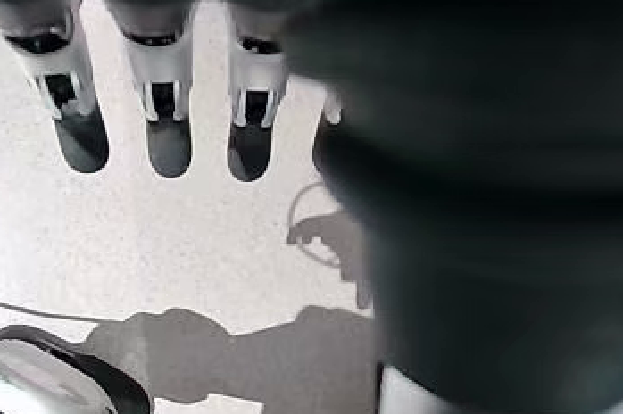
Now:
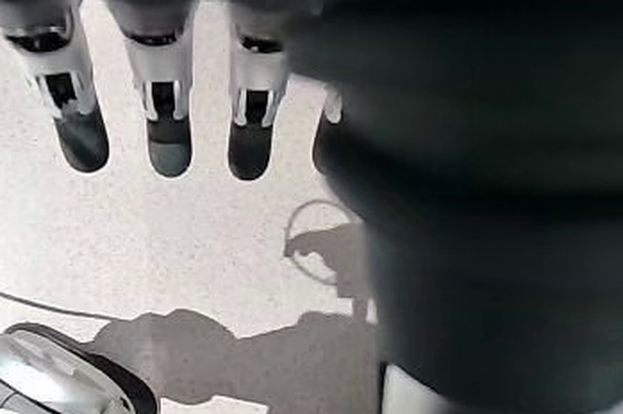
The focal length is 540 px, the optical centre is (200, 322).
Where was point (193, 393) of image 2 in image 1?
[187, 392]
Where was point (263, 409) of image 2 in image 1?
[257, 406]
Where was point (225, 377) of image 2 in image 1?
[219, 375]
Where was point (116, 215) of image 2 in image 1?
[104, 213]
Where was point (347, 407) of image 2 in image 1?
[342, 403]
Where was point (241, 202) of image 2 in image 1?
[235, 199]
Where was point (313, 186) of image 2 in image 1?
[304, 179]
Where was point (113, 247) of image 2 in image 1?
[101, 246]
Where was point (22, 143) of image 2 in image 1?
[6, 143]
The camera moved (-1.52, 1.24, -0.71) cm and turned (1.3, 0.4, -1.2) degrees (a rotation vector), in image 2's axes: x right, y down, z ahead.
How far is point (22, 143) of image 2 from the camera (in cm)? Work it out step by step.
Match in image 1: (6, 143)
Lens distortion: small
Without the rotation = (6, 143) rotated by (-1.3, -0.4, 1.2) degrees = (7, 152)
Disparity in x = 7 - 22 = -15 px
Pixels from centre = 7 - 200 = -193 px
Depth = (focal length * move right - pixels from centre * move ahead) / disparity = (540 * (-1.52) - (-193) * (-0.71)) / (-15) = (-820.8 - 137.03) / (-15) = -957.83 / (-15) = 63.9 cm
